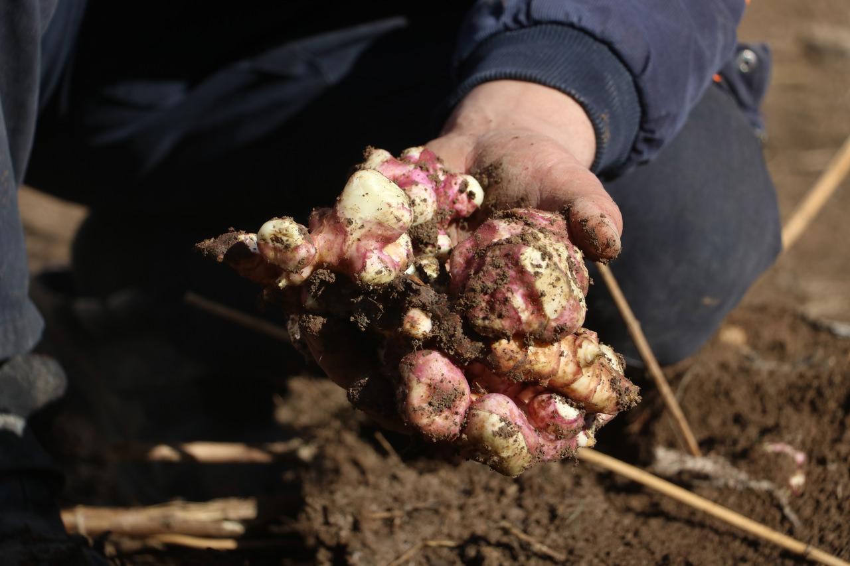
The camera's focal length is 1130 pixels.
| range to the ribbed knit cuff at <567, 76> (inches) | 21.4 |
